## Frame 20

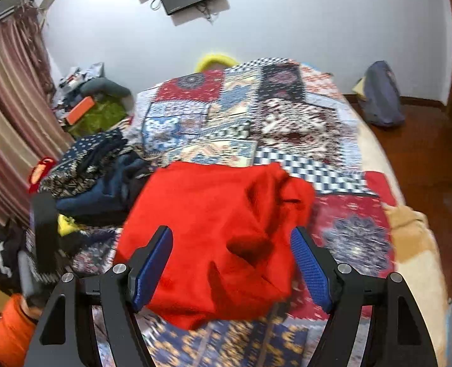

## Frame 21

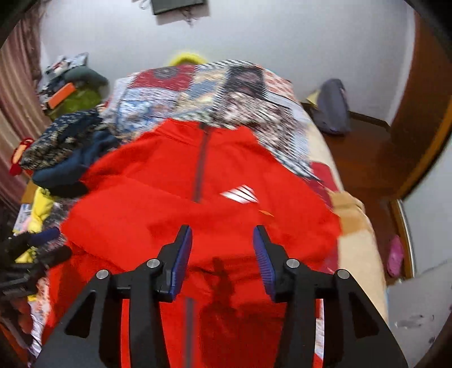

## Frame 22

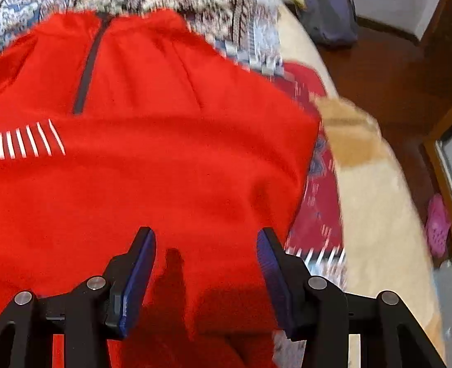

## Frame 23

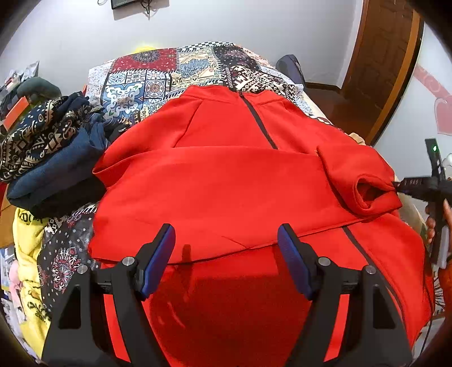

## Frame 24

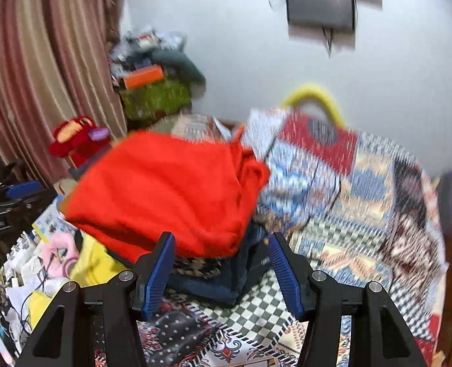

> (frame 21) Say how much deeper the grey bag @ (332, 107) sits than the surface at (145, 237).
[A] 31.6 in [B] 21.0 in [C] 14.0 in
A
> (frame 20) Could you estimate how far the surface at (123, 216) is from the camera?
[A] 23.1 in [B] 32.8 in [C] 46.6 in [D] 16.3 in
D
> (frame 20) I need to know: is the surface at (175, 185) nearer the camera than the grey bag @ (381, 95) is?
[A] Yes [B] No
A
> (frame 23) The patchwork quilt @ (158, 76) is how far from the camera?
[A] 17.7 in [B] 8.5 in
A
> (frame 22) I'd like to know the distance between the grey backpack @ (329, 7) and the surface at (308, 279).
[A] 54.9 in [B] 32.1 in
A
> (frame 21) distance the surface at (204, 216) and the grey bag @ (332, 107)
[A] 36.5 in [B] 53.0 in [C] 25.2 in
B
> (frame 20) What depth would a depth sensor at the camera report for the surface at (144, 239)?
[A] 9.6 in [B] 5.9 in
A
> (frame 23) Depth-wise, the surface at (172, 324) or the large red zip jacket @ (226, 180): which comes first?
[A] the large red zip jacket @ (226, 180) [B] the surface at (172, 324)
B
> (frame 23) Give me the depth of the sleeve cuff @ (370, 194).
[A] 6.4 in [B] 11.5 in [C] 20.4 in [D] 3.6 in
A
